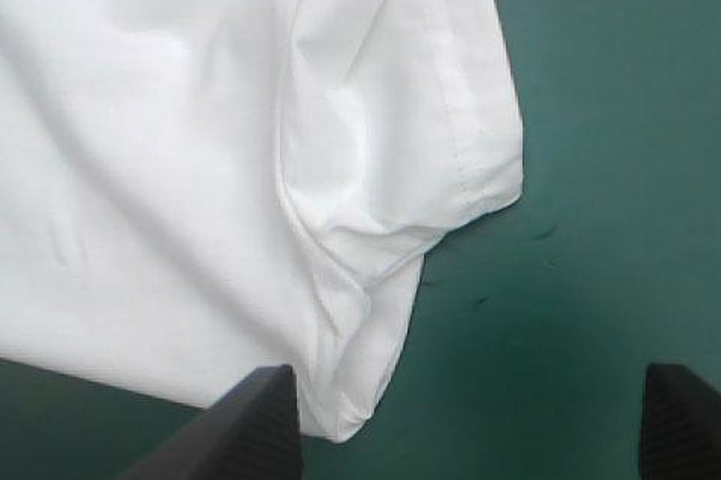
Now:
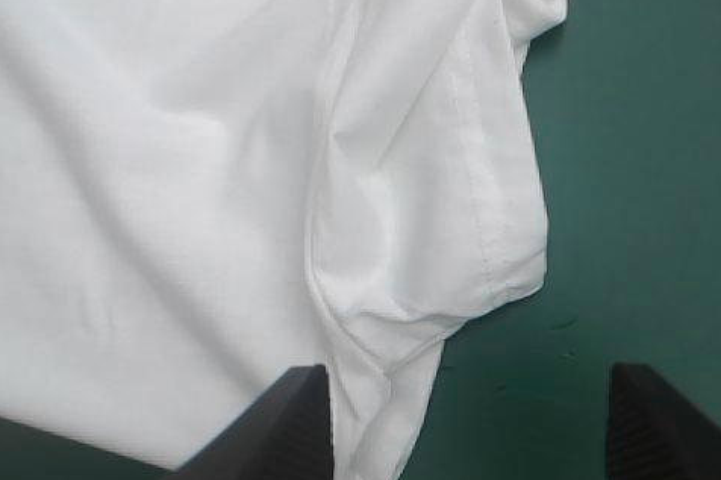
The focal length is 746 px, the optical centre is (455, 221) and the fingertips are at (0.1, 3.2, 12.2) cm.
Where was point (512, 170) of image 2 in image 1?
[484, 73]
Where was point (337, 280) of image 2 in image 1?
[309, 196]
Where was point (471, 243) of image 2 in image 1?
[445, 151]
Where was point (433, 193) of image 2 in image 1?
[404, 101]
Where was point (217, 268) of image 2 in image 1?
[187, 190]
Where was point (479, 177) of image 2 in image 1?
[450, 83]
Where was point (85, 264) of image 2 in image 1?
[53, 193]
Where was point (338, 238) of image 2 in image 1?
[308, 153]
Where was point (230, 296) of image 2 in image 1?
[203, 217]
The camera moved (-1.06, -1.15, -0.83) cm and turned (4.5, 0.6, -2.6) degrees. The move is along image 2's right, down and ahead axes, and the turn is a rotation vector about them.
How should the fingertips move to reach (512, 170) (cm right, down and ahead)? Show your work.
Same point in image 1: (484, 73)
Lens distortion: small
Without the rotation = (484, 73) rotated by (-4.5, -0.6, 2.6) degrees = (481, 134)
Disparity in y = 134 − 170 = -36 px
Pixels from centre = 134 − 221 = -87 px
Depth = (focal length × move down − pixels from centre × move ahead) ÷ disparity = (746 × (-1.15) − (-87) × (-0.83)) ÷ (-36) = (-857.9 − 72.21) ÷ (-36) = -930.11 ÷ (-36) = 25.8 cm
Right of the camera = (x − centre x) × depth ÷ focal length = (512 − 455) × 25.8 ÷ 746 = 2.0 cm
Down from the camera = (y − centre y) × depth ÷ focal length = (170 − 221) × 25.8 ÷ 746 = -1.8 cm
From the fingertips = (right, down, depth) − fingertips = (2.0, -1.8, 25.8) − (0.1, 3.2, 12.2) = (1.9, -5.0, 13.6) cm
If I closed now, would that point be between the fingertips? no
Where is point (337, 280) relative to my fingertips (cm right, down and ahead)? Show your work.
Same point in image 1: (309, 196)
Lens distortion: small
Without the rotation = (309, 196) rotated by (-4.5, -0.6, 2.6) degrees = (301, 248)
Disparity in x = 301 − 337 = -36 px
Pixels from centre = 301 − 455 = -154 px
Depth = (focal length × move right − pixels from centre × move ahead) ÷ disparity = (746 × (-1.06) − (-154) × (-0.83)) ÷ (-36) = (-790.76 − 127.82) ÷ (-36) = -918.58 ÷ (-36) = 25.5 cm
Right of the camera = (x − centre x) × depth ÷ focal length = (337 − 455) × 25.5 ÷ 746 = -4.0 cm
Down from the camera = (y − centre y) × depth ÷ focal length = (280 − 221) × 25.5 ÷ 746 = 2.0 cm
From the fingertips = (right, down, depth) − fingertips = (-4.0, 2.0, 25.5) − (0.1, 3.2, 12.2) = (-4.1, -1.2, 13.3) cm
If I closed now, would that point be between the fingertips? no
